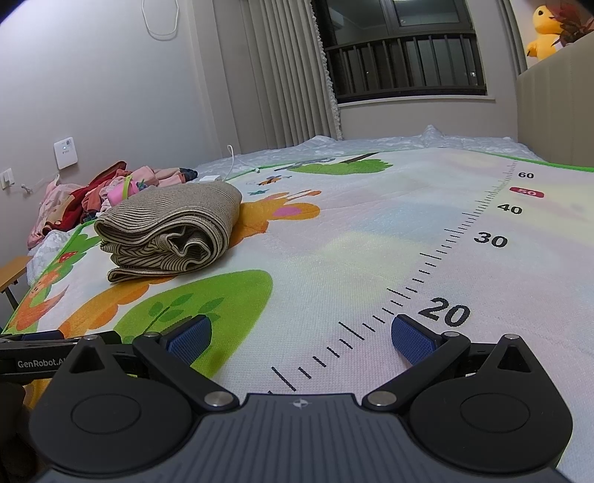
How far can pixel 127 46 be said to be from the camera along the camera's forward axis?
3.719ft

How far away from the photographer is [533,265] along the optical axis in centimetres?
15.4

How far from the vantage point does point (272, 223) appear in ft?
1.070

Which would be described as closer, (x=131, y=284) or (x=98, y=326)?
(x=98, y=326)

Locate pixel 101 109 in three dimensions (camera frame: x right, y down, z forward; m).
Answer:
(-1.154, -0.837, 1.137)

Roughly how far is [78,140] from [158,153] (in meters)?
0.558

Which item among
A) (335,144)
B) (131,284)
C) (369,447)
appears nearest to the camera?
(369,447)

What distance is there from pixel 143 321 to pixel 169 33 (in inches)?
84.37

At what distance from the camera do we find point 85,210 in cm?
80.0

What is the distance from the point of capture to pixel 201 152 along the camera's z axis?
5.881ft

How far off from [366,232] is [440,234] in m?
0.072

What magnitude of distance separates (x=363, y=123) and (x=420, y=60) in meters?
0.740

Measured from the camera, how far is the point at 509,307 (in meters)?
0.129

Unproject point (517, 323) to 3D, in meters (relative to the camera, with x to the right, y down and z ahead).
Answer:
(0.124, 0.040, 0.117)

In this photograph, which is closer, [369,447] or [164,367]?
[369,447]

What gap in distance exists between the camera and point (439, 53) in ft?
4.923

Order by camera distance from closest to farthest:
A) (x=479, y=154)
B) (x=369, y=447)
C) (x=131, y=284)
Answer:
1. (x=369, y=447)
2. (x=131, y=284)
3. (x=479, y=154)

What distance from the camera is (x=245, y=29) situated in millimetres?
1864

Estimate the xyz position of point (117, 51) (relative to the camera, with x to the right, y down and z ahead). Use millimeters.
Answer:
(-1141, -1259, 1091)

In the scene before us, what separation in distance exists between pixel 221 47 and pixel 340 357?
2449 mm

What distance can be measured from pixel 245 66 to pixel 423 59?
1.485 metres

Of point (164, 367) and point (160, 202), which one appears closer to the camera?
point (164, 367)

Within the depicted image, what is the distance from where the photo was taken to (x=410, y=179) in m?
0.394
